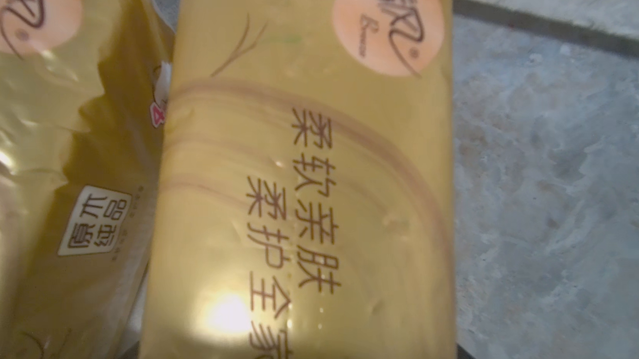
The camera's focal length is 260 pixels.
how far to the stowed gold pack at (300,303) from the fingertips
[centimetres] 4.4
